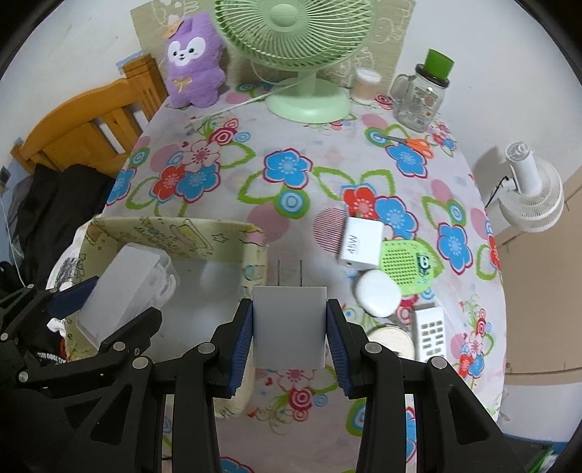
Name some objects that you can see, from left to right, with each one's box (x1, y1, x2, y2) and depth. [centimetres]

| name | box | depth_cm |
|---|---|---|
| fabric storage box | [65, 217, 267, 362] | 25.5 |
| white round container | [351, 68, 382, 104] | 34.3 |
| white round container | [354, 269, 402, 318] | 22.8 |
| white round container | [368, 326, 415, 360] | 23.3 |
| green plastic comb | [379, 240, 434, 297] | 26.0 |
| orange scissors | [386, 136, 434, 159] | 35.4 |
| glass jar | [391, 64, 450, 133] | 30.1 |
| white remote control | [415, 306, 446, 362] | 21.4 |

